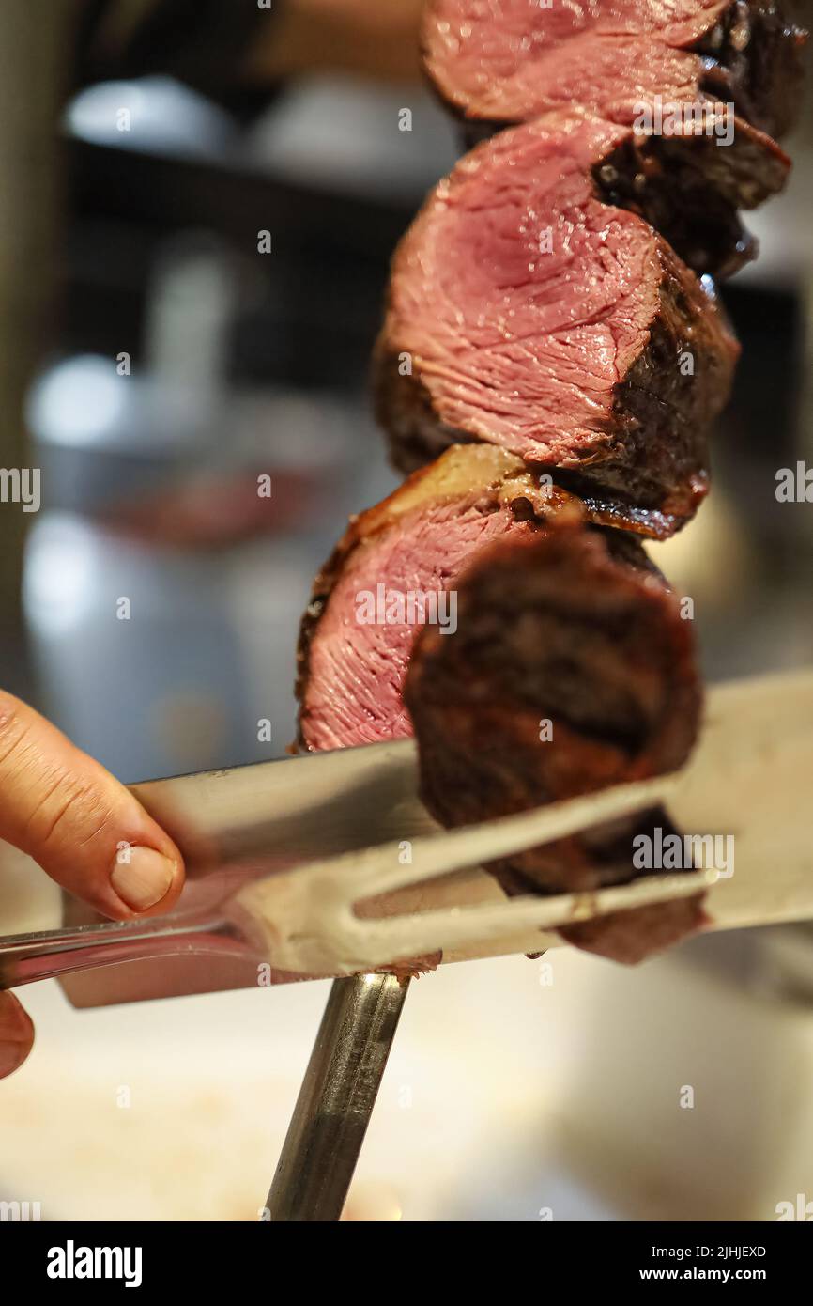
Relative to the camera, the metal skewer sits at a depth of 0.43 m.
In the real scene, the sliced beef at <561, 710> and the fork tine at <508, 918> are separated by 0.06 m, point to point.
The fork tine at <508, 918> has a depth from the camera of 0.35 m.
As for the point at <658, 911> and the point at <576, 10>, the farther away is the point at <576, 10>.
